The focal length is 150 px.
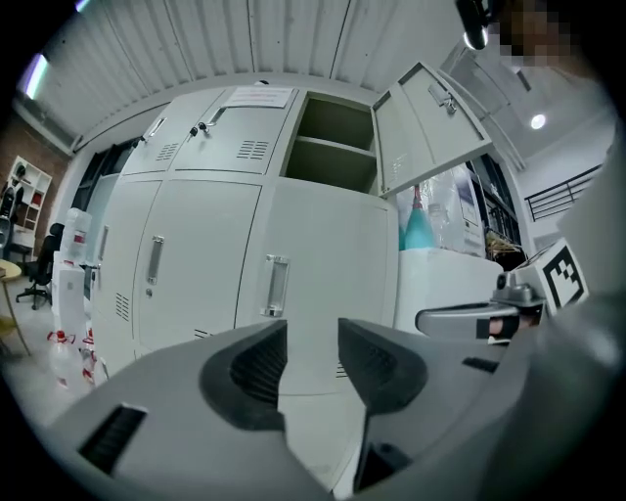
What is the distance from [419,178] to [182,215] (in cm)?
50.0

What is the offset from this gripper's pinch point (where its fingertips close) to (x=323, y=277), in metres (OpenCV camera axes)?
(0.009, -0.002, 0.164)

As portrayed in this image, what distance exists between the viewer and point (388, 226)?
318 mm

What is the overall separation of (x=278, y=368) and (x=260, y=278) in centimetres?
18.0

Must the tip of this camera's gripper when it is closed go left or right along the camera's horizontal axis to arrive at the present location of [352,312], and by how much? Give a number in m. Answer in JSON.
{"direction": "right", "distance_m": 0.067}

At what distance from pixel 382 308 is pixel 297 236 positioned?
232 mm

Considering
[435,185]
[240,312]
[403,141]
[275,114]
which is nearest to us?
[240,312]

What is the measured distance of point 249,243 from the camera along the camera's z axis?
267 millimetres

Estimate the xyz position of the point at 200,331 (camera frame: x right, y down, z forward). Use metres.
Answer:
(-0.223, 0.159, 0.223)

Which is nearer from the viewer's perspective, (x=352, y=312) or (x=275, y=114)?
(x=352, y=312)

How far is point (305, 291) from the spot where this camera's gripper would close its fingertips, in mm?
159

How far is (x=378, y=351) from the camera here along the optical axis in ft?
0.208

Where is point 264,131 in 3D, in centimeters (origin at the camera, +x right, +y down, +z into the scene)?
(-13.2, -31.5, 31.9)

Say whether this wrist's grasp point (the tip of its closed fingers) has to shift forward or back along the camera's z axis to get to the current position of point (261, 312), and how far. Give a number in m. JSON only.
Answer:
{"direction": "forward", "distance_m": 0.136}

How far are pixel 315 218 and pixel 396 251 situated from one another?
198mm

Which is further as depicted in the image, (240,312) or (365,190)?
(365,190)

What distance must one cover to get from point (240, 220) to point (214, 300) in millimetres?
163

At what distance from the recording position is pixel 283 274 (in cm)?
26.4

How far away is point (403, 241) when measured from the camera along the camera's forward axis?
0.379 meters

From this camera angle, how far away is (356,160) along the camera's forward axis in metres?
0.450

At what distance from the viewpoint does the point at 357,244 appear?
29.7 centimetres

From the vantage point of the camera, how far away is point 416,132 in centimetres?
24.2

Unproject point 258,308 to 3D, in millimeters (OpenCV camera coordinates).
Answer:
(-100, 106, 247)

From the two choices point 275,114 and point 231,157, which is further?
point 275,114

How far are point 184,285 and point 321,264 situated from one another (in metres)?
0.279

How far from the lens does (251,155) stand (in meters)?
0.302

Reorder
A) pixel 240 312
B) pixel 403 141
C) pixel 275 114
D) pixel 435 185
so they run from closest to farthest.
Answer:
1. pixel 240 312
2. pixel 403 141
3. pixel 275 114
4. pixel 435 185
